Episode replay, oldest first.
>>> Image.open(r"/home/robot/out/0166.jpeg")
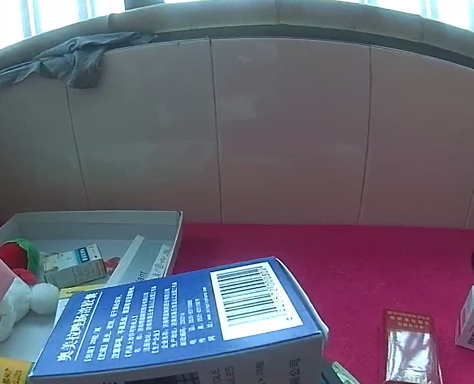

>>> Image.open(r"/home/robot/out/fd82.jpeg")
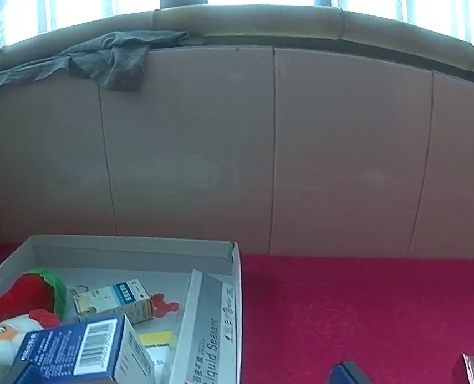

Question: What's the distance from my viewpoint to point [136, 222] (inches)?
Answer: The picture puts point [136, 222] at a depth of 16.5 inches.

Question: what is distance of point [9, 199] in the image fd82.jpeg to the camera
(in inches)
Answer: Looking through the camera, point [9, 199] in the image fd82.jpeg is about 16.0 inches away.

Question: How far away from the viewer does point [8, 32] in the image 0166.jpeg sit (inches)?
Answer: Relative to the camera, point [8, 32] in the image 0166.jpeg sits at a depth of 22.8 inches.

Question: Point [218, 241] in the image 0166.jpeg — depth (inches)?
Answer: The distance between the camera and point [218, 241] in the image 0166.jpeg comes out to 17.2 inches.

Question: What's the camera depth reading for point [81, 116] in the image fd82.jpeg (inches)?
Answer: The camera is separated from point [81, 116] in the image fd82.jpeg by 14.8 inches.

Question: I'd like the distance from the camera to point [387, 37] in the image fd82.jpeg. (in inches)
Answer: Seen from the camera, point [387, 37] in the image fd82.jpeg lies at a depth of 14.8 inches.

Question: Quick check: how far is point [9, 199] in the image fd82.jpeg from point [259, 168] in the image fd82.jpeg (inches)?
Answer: The vector from point [9, 199] in the image fd82.jpeg to point [259, 168] in the image fd82.jpeg has a length of 13.5 inches.

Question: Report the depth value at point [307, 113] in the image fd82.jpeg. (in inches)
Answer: From the lens, point [307, 113] in the image fd82.jpeg is about 14.9 inches away.

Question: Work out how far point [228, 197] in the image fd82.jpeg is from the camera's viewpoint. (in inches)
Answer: The range from the camera to point [228, 197] in the image fd82.jpeg is 16.1 inches.

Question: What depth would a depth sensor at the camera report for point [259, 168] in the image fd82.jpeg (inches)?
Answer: From where the picture was taken, point [259, 168] in the image fd82.jpeg is about 15.6 inches away.

